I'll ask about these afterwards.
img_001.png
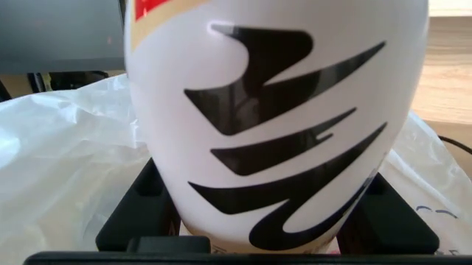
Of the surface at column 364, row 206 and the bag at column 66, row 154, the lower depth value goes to the surface at column 364, row 206.
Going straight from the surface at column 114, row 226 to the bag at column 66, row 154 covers 62 mm.
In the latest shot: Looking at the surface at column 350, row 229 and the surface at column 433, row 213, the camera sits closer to the surface at column 350, row 229.
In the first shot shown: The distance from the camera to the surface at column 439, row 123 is 329 mm.
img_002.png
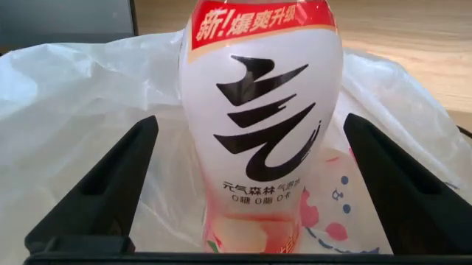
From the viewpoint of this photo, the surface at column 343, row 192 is 193 mm away.
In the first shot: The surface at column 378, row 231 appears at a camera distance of 67 mm.
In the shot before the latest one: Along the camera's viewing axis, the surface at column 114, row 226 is 69 mm out.
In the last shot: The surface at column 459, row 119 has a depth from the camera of 320 mm.
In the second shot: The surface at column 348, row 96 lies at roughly 163 mm from the camera.
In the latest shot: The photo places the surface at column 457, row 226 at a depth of 64 mm.
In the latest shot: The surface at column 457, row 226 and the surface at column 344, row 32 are 320 mm apart.
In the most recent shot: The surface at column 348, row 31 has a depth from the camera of 323 mm.
